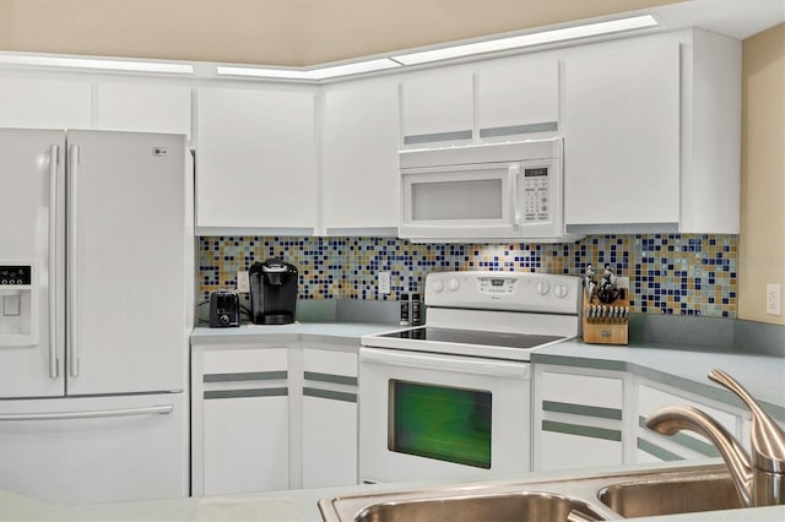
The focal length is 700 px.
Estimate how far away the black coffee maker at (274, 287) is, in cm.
345.7
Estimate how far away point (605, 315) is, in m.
2.822
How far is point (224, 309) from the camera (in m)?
3.359
